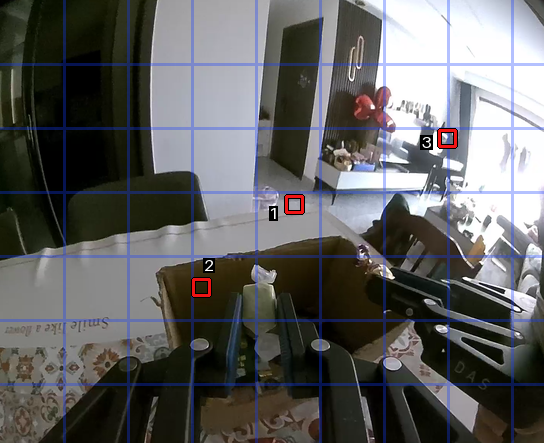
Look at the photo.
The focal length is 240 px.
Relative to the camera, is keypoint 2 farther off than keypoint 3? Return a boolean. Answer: False
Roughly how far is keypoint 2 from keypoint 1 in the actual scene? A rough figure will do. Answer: 2.2 meters
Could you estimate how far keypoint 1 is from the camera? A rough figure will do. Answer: 2.4 meters
